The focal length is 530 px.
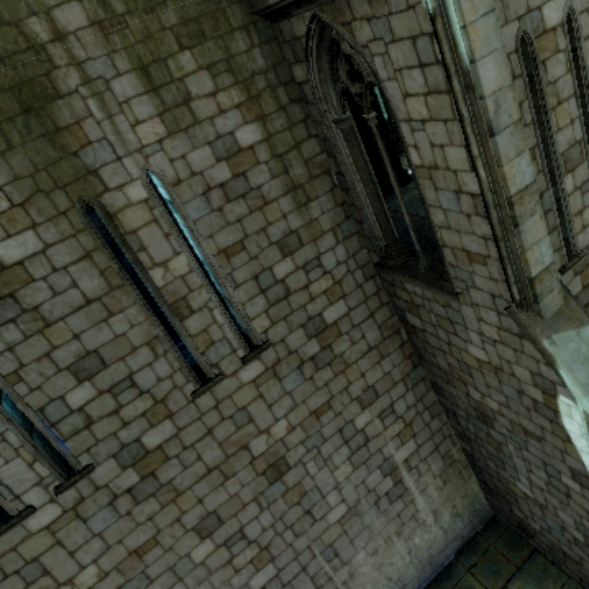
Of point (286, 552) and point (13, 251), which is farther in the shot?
point (286, 552)

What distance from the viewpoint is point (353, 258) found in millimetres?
9964

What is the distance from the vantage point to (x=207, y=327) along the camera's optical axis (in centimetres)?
913

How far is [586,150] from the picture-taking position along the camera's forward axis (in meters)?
7.11

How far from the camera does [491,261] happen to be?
22.2ft

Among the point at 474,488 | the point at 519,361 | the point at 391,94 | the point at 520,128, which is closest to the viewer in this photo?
the point at 520,128

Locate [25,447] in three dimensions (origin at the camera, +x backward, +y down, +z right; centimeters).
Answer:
(-846, 213, -374)

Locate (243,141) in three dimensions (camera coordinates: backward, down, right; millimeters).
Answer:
(-8489, -2471, -764)

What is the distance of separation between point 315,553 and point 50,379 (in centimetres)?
607

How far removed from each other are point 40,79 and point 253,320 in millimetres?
4693

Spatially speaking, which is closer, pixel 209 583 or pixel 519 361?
pixel 519 361

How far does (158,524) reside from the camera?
9.52 m

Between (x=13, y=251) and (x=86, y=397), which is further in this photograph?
(x=86, y=397)

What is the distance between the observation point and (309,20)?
717 centimetres

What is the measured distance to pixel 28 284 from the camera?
25.8 ft

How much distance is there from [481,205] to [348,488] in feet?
22.7

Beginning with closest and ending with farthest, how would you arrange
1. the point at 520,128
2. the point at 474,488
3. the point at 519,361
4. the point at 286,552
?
the point at 520,128 < the point at 519,361 < the point at 286,552 < the point at 474,488

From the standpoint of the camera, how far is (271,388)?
9.87 metres

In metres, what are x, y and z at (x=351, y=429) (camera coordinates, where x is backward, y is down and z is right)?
(-10.66, 2.65, 1.22)

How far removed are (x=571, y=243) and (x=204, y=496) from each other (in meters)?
7.49

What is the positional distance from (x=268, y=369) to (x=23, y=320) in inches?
151

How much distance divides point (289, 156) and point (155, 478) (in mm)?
5763

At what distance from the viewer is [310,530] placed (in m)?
10.7
